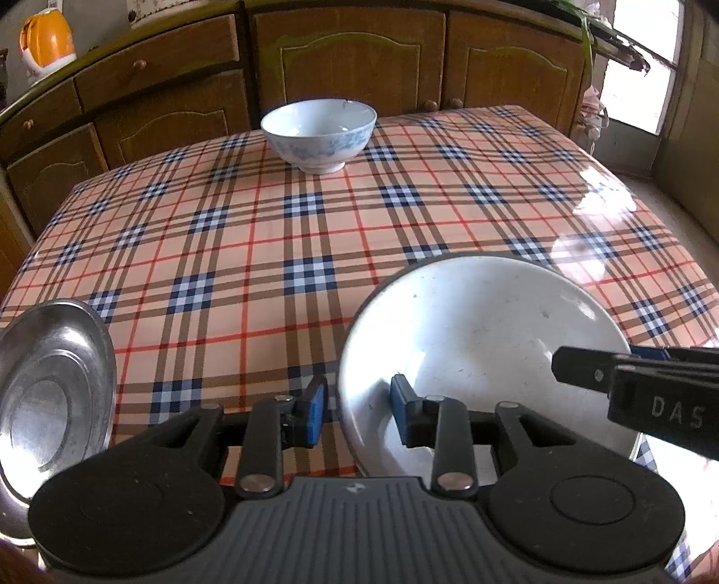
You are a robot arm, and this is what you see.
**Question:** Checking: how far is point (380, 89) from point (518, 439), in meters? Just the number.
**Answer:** 0.660

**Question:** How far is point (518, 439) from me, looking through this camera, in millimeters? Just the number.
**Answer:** 72

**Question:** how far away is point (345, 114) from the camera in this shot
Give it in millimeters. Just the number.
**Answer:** 358

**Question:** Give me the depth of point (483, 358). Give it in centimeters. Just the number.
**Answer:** 17.8

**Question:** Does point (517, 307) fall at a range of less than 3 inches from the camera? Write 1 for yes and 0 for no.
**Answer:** 0

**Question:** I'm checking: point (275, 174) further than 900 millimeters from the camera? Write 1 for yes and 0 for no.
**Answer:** 0

